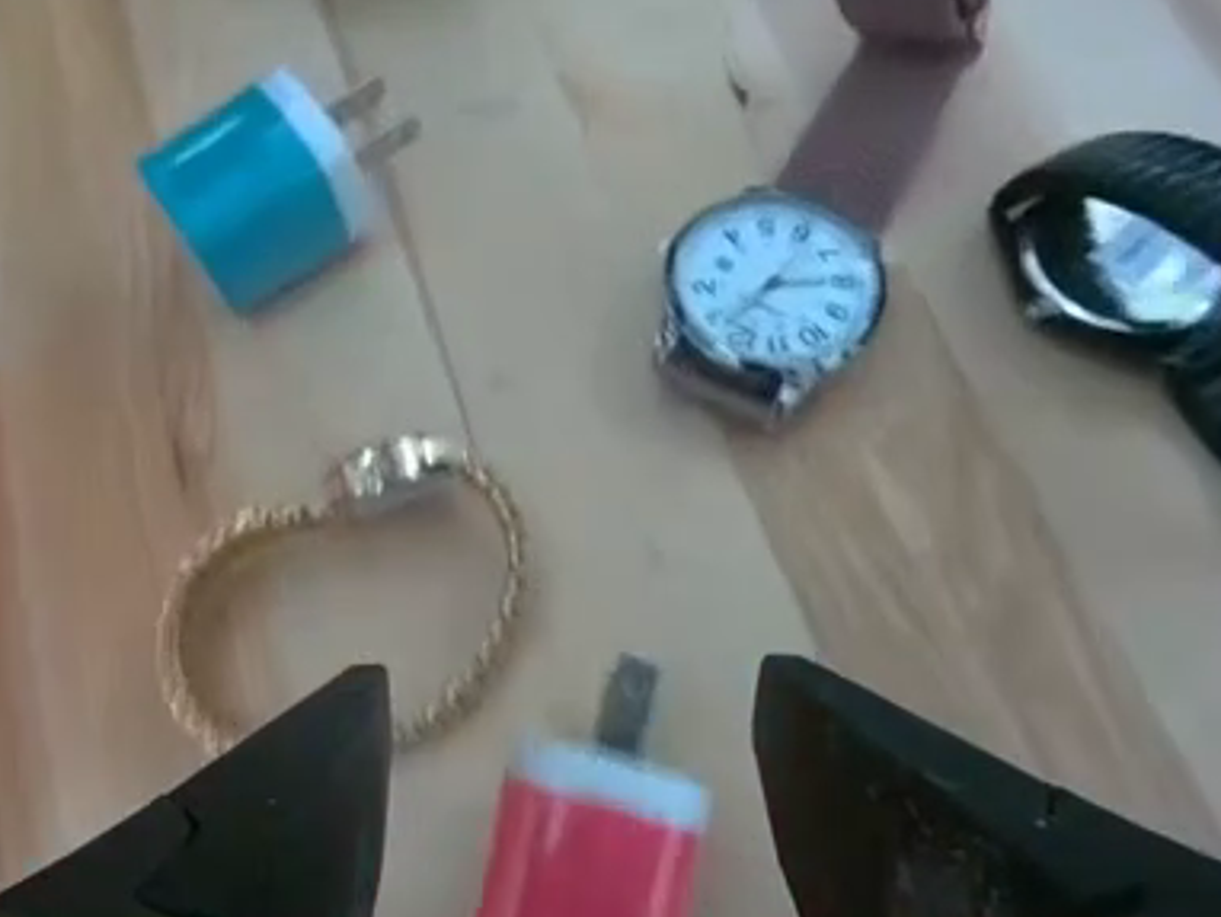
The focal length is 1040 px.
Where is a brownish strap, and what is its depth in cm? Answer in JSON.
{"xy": [871, 135], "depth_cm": 20.3}
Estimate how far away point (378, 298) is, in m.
0.207
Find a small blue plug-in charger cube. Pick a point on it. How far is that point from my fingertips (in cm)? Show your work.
Where the fingertips would meet: at (585, 701), depth ≈ 11.0 cm
Small blue plug-in charger cube: at (260, 196), depth ≈ 18.6 cm
Ahead = object depth − fingertip depth = 18.6 − 11.0 = 7.6 cm
Right of the fingertips ≈ -5.1 cm
Down from the fingertips ≈ -7.8 cm
Distance = √(ahead² + right² + down²) = √(7.6² + (-5.1)² + (-7.8)²) = 12.0 cm
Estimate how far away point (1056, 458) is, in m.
0.181
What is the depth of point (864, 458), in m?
0.185
